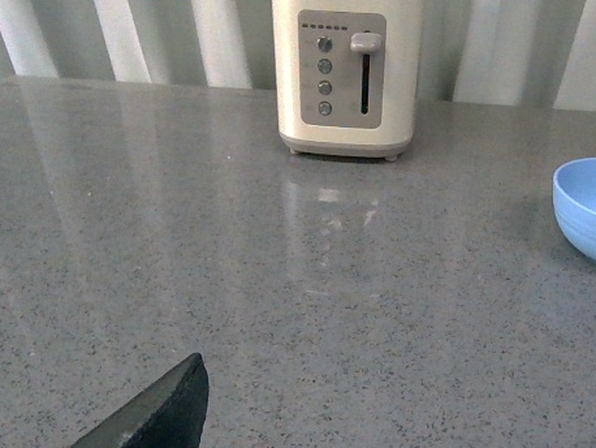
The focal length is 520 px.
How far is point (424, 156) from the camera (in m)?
0.601
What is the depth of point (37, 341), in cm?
31.4
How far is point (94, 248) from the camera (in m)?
0.406
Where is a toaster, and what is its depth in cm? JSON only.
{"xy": [346, 18], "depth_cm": 47.8}
